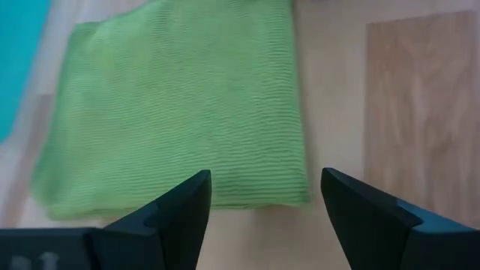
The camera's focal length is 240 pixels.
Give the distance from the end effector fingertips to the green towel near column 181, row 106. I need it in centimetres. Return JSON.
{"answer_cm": 8.1}
